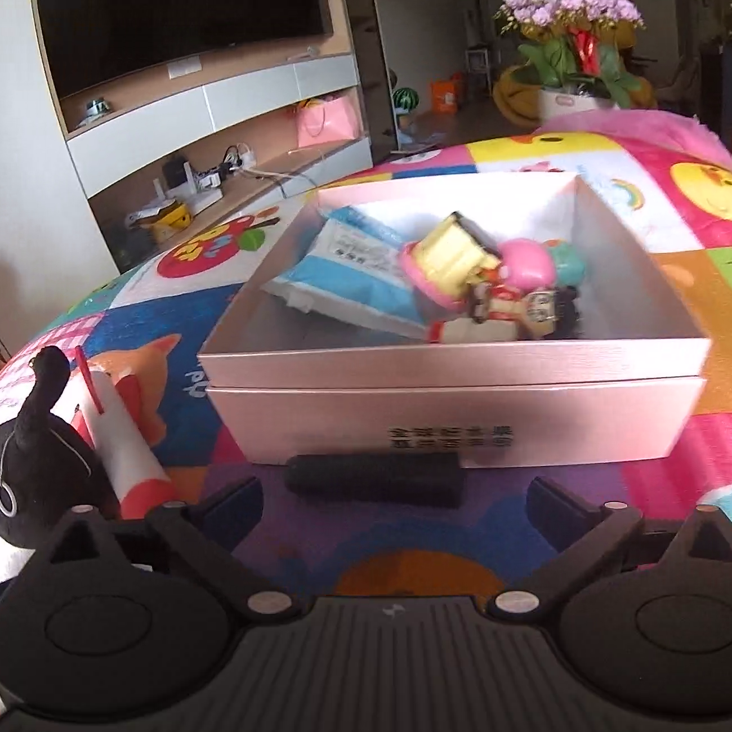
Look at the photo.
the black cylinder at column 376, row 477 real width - 0.022 m
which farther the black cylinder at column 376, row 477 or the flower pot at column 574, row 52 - The flower pot
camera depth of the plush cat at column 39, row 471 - 0.139 m
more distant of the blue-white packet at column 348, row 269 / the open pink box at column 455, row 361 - The blue-white packet
